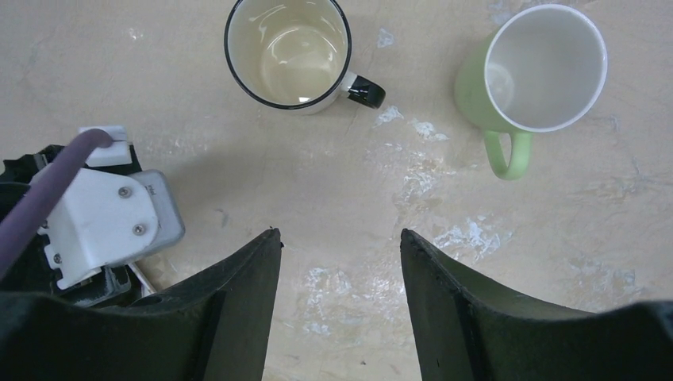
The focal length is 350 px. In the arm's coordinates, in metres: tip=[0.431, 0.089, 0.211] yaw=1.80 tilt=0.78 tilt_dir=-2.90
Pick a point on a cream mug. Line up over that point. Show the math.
Cream mug: pixel (287, 51)
Where the gripper would land: (342, 215)
Offset right in the image ≈ -0.051 m
Offset up in the image ≈ 0.156 m
Image right, in the arm's axes = (cos(yaw), sin(yaw)) = (cos(1.80), sin(1.80)) = (-0.227, 0.974)
Image up, in the arm's axes = (-sin(yaw), cos(yaw)) = (-0.974, -0.227)
Move = offset right × image right + offset up × image up = -0.051 × (-0.227, 0.974) + 0.156 × (-0.974, -0.227) = (-0.140, -0.085) m
New position = tip + move = (0.431, 0.089) + (-0.140, -0.085) = (0.291, 0.004) m
Distance to move = √((-0.140)² + (-0.085)²) = 0.164 m
Lined up before the move (within 0.02 m)? 0.164 ≥ 0.02, so no
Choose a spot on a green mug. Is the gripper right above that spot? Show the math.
Green mug: pixel (540, 71)
Where the gripper would land: (342, 215)
Offset right in the image ≈ 0.167 m
Offset up in the image ≈ 0.126 m
Image right, in the arm's axes = (cos(yaw), sin(yaw)) = (cos(1.80), sin(1.80)) = (-0.227, 0.974)
Image up, in the arm's axes = (-sin(yaw), cos(yaw)) = (-0.974, -0.227)
Move = offset right × image right + offset up × image up = 0.167 × (-0.227, 0.974) + 0.126 × (-0.974, -0.227) = (-0.161, 0.134) m
New position = tip + move = (0.431, 0.089) + (-0.161, 0.134) = (0.270, 0.223) m
Distance to move = √((-0.161)² + 0.134²) = 0.209 m
Lined up (within 0.02 m)? 0.209 ≥ 0.02, so no
